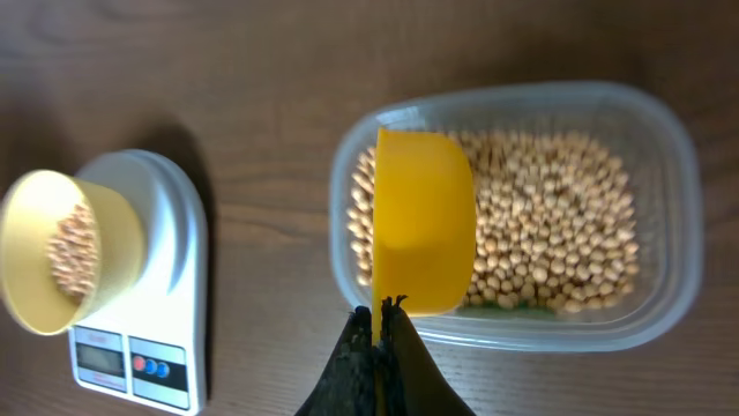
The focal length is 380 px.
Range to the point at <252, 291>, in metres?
about 0.306 m

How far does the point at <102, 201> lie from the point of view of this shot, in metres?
about 0.269 m

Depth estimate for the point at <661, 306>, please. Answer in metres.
about 0.151 m

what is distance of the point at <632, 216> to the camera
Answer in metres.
about 0.180 m

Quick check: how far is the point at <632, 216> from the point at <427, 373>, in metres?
about 0.165 m

